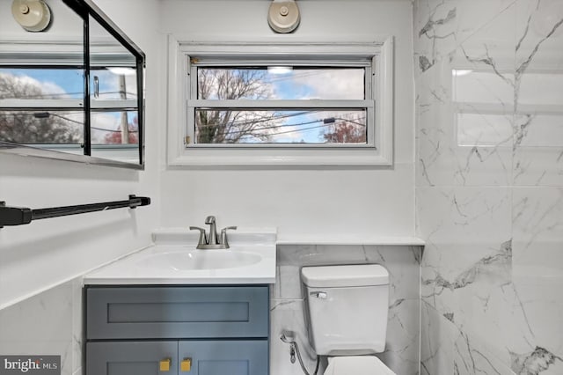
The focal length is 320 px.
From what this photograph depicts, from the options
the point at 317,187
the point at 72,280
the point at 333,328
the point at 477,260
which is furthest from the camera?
the point at 317,187

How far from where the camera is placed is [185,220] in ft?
5.84

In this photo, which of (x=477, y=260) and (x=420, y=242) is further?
(x=420, y=242)

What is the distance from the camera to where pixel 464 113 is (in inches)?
51.7

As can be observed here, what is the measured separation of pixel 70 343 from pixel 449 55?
1829 mm

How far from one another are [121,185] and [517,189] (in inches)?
58.1

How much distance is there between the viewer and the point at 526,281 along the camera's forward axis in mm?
986

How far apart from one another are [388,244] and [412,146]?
1.83ft

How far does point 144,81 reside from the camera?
61.5 inches

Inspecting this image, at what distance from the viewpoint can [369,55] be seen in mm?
1785

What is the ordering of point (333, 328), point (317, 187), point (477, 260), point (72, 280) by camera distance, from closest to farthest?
point (72, 280) → point (477, 260) → point (333, 328) → point (317, 187)

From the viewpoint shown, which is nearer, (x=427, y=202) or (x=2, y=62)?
(x=2, y=62)

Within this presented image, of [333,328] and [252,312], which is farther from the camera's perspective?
[333,328]

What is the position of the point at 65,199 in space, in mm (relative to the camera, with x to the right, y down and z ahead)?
(-686, 38, 1022)

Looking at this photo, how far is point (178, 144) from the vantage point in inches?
69.6

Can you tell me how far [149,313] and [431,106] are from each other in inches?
60.4

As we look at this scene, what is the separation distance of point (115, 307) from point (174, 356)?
0.87 ft

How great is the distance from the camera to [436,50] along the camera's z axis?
154 centimetres

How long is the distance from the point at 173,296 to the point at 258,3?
155 centimetres

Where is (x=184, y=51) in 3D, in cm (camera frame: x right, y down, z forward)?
(-54, -75, 178)

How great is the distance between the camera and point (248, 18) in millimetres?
1773

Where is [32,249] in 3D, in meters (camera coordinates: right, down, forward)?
(-0.69, 0.17, 0.90)

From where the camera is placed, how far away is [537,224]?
3.10 feet
